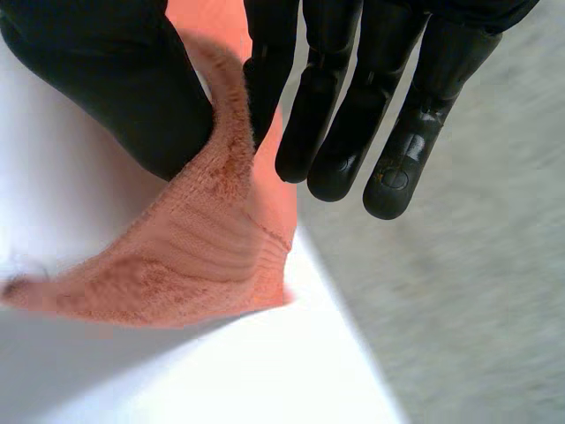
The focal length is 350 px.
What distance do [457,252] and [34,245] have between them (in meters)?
0.537

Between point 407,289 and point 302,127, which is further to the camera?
point 407,289

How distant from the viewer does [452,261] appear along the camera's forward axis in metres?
0.540

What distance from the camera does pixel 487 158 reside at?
51.3 cm

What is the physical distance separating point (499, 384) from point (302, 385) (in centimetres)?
33.1

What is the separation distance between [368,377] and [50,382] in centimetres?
52.0

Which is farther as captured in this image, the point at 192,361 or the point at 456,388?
the point at 456,388

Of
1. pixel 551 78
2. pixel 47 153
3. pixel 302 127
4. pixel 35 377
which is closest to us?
pixel 302 127

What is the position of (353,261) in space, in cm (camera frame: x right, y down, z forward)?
(12.8, 9.1, 60.1)

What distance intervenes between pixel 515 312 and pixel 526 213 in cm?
14.7

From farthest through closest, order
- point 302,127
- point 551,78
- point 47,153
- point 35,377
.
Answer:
point 551,78 > point 47,153 > point 35,377 > point 302,127

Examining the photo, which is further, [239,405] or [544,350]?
[544,350]

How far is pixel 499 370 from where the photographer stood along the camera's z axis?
1.715 feet

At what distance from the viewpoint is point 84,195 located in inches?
11.45

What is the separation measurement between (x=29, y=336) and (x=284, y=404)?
25.9 cm

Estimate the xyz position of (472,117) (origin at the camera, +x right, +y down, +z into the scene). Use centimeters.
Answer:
(29.0, -13.8, 51.8)

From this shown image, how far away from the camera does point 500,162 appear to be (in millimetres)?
506

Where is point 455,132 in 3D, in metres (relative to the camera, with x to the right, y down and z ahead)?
(0.269, -0.116, 0.528)

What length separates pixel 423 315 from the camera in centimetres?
56.2

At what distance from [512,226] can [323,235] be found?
28.8 centimetres

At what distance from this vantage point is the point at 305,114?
13.5 cm

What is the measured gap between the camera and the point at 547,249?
1.607ft

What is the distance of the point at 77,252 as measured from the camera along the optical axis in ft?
0.860
